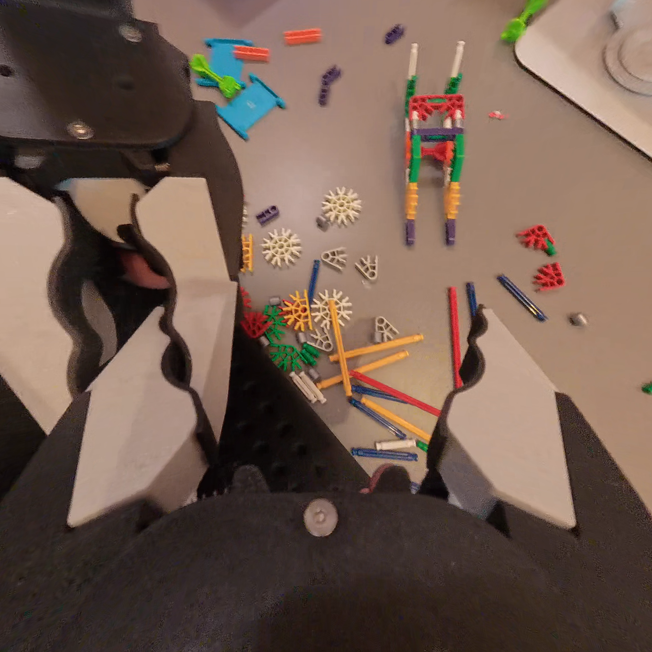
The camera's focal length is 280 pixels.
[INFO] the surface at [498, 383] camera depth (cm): 8.3
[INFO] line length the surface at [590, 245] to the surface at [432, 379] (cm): 19.7
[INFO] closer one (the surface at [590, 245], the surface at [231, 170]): surface at [231, 170]
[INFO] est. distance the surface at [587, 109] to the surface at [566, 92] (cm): 2.8
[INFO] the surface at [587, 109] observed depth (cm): 28.4
